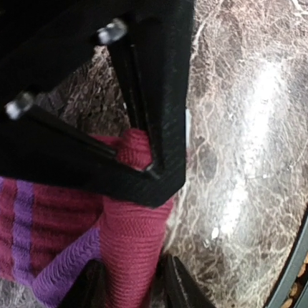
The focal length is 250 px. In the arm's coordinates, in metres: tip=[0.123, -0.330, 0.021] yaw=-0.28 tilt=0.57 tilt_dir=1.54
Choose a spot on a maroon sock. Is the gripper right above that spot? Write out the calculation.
Maroon sock: pixel (48, 229)
Going straight down, the gripper lands at: (133, 265)
Gap right in the picture ≈ -0.038 m
Gap up in the picture ≈ 0.012 m
Picture right, in the arm's axes = (cos(yaw), sin(yaw)) = (cos(-0.28), sin(-0.28)) = (0.961, -0.276)
Picture up, in the arm's axes = (-sin(yaw), cos(yaw)) = (0.276, 0.961)
Move = gap right × picture right + gap up × picture up = -0.038 × (0.961, -0.276) + 0.012 × (0.276, 0.961) = (-0.033, 0.022) m
New position = tip + move = (0.123, -0.330) + (-0.033, 0.022) = (0.090, -0.308) m
Length of the move = √((-0.033)² + 0.022²) = 0.040 m
Lined up (within 0.02 m)? 0.040 ≥ 0.02, so no
